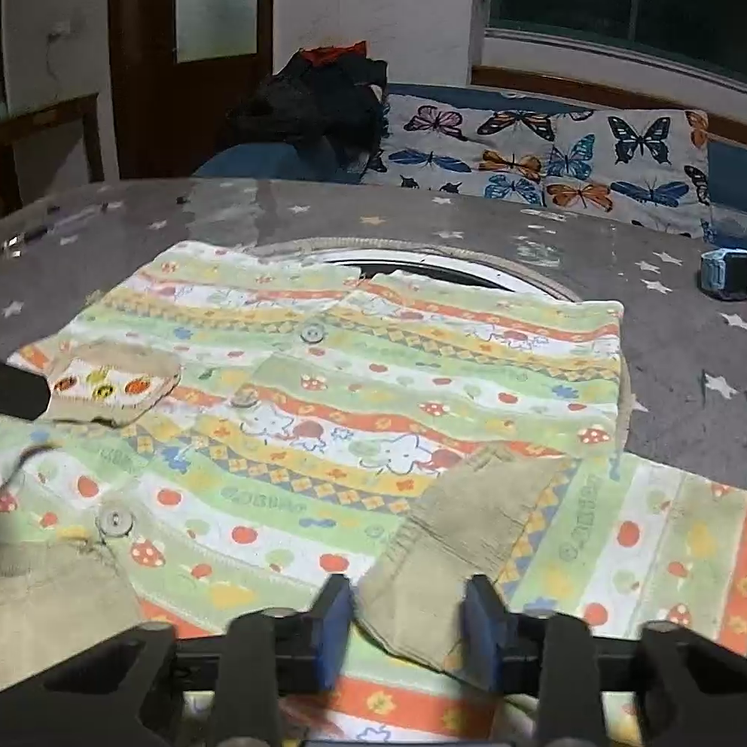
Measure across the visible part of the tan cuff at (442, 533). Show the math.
Real size ≈ 4.0 cm
Edge pixels: (407, 513), (506, 571)
Size in pixels = √((506 - 407)² + (571 - 513)²) = 115 px
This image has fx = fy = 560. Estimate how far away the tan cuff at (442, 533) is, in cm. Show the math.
Depth = focal length × real size / size in pixels = 560 × 4.0 / 115 = 19.5 cm
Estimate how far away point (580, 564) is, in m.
0.18
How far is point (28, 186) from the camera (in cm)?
232.8
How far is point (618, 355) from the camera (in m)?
0.30
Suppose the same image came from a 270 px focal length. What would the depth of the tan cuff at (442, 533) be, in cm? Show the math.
Depth = focal length × real size / size in pixels = 270 × 4.0 / 115 = 9.4 cm
